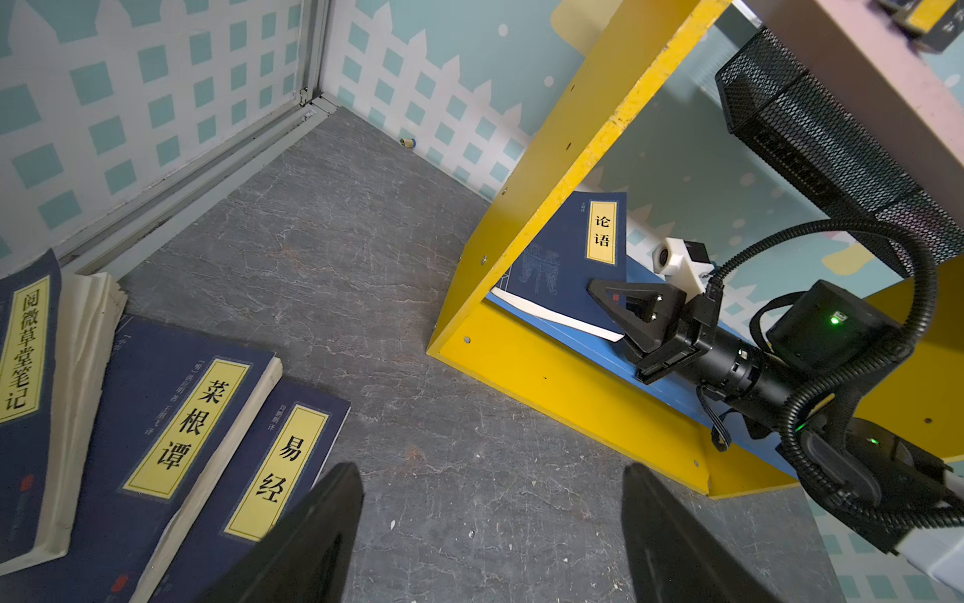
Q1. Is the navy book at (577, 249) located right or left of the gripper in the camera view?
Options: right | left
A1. right

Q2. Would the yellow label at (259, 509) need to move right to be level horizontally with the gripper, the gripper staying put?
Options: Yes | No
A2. Yes

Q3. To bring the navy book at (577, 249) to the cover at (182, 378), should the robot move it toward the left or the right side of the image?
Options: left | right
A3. left

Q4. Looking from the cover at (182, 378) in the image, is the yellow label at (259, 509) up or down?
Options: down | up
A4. down

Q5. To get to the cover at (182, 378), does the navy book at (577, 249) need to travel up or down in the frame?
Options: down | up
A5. down

